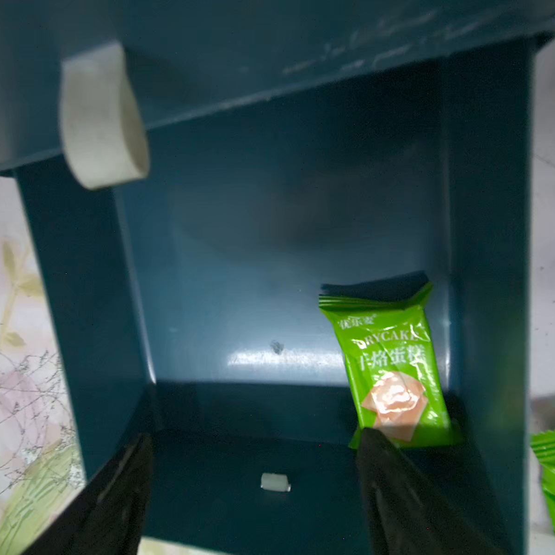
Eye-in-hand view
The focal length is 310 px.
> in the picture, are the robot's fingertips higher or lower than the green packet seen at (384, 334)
lower
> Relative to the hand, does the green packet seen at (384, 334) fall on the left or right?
right
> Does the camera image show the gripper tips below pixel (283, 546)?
no
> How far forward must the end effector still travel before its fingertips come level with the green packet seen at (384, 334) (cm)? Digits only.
5.4
